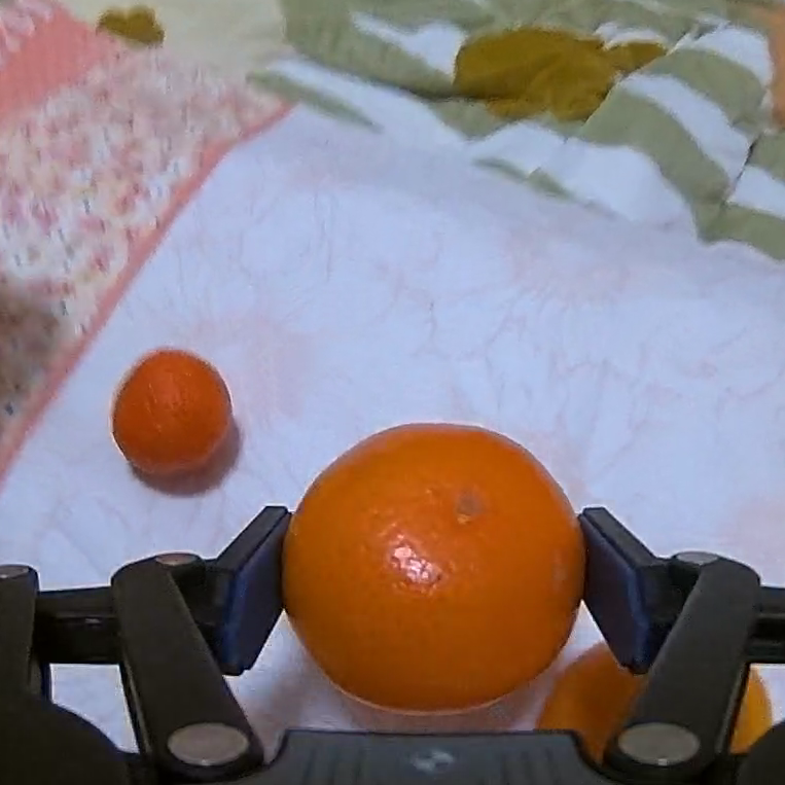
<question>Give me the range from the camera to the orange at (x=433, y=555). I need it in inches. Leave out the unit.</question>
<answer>4.5</answer>
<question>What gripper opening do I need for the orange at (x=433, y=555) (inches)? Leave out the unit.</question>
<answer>2.0</answer>
